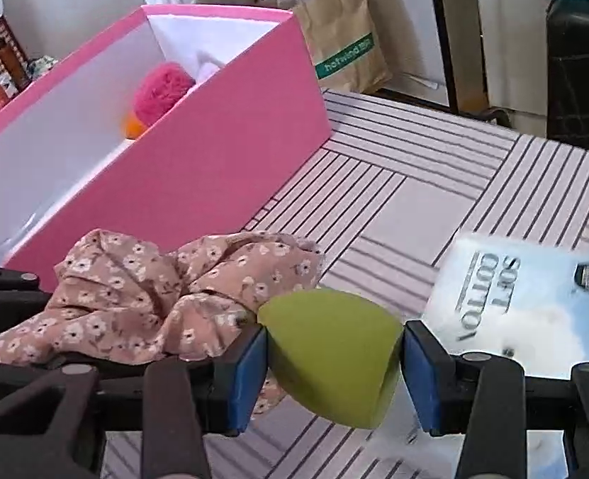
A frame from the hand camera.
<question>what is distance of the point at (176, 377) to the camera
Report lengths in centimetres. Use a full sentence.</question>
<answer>From where the picture was taken, the point at (176, 377) is about 9.4 centimeters away.</answer>
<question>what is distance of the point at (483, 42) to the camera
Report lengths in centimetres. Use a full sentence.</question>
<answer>The point at (483, 42) has a depth from the camera of 108.1 centimeters.</answer>
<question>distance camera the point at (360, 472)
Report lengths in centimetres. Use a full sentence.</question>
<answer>In camera coordinates, the point at (360, 472) has a depth of 23.6 centimeters.</answer>
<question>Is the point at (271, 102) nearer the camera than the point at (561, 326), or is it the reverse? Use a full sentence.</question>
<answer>Between the point at (271, 102) and the point at (561, 326), the lens is nearest to the point at (561, 326).</answer>
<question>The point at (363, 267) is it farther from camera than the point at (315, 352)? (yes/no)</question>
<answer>Yes.</answer>
